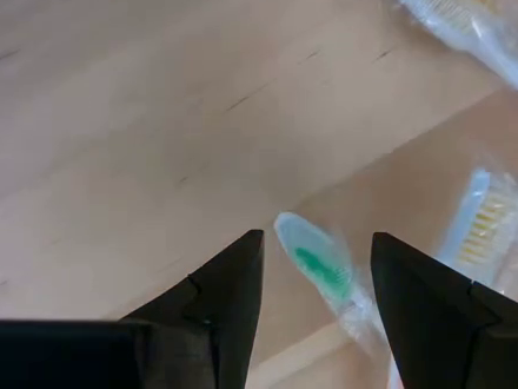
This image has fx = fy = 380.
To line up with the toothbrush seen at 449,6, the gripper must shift right.
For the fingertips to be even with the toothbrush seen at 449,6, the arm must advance 0.035m.
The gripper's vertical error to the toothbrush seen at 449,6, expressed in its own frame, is 0.066m up.
